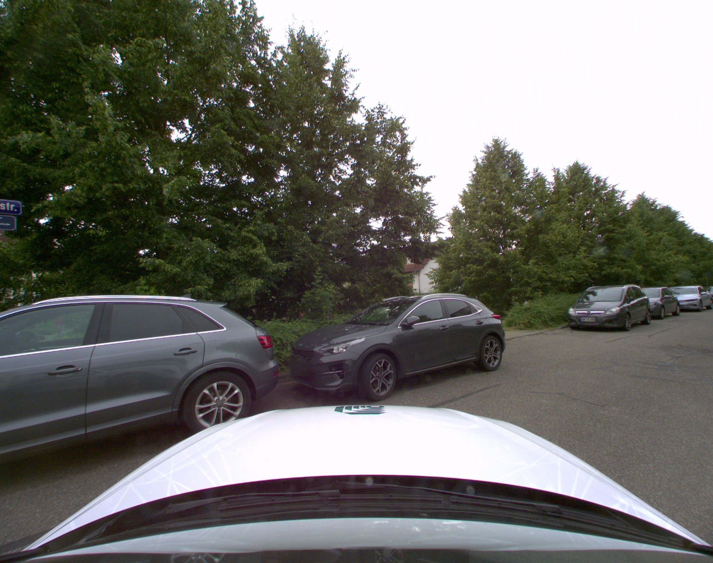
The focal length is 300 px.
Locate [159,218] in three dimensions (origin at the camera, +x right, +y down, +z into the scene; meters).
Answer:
(-3.83, -1.21, 5.96)

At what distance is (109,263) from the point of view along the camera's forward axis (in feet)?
24.4

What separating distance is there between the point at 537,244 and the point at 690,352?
10.0 metres

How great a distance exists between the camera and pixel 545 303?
13.3 m

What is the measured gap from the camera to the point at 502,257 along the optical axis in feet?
49.5

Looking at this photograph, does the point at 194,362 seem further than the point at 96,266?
No

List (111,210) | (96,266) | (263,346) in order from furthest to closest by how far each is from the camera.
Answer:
(96,266) → (111,210) → (263,346)

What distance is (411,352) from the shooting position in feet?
15.5

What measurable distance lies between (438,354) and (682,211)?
54.3m

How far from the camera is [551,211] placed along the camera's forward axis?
17420 mm

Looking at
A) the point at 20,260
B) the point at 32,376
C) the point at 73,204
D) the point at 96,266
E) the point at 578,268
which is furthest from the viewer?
the point at 578,268

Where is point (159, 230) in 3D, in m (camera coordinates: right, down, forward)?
(-3.75, -0.96, 5.80)

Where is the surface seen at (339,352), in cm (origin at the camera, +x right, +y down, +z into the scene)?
(-24, 99, 428)

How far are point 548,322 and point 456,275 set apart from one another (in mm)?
5512

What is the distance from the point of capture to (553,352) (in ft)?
23.8

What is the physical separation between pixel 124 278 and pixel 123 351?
6166mm

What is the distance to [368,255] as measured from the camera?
463 inches

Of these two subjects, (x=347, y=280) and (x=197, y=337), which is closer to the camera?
(x=197, y=337)

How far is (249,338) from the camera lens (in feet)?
11.9

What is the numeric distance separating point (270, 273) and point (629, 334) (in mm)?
11014

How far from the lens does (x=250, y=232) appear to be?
7.30 meters

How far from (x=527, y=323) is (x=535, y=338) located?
285 centimetres

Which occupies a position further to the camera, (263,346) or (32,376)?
(263,346)
